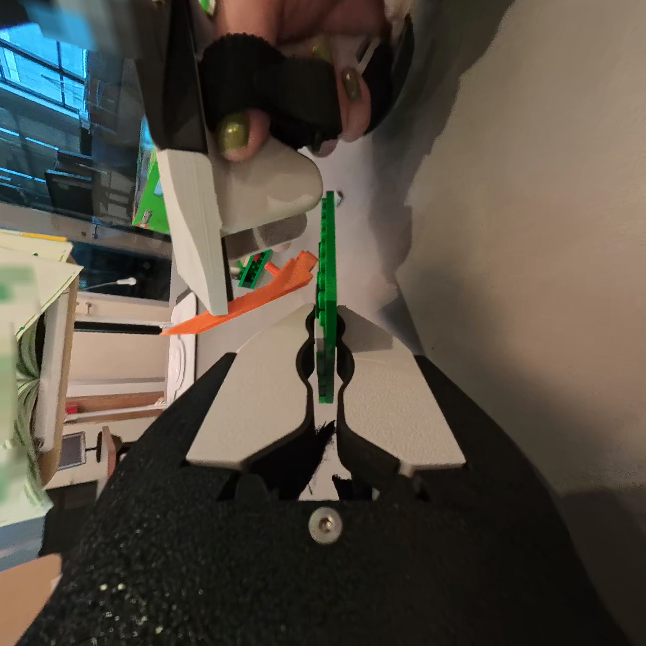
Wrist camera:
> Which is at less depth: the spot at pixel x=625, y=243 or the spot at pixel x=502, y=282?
spot at pixel x=625, y=243
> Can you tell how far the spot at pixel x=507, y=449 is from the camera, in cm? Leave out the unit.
6.6
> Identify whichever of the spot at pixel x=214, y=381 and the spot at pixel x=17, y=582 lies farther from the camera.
spot at pixel x=17, y=582
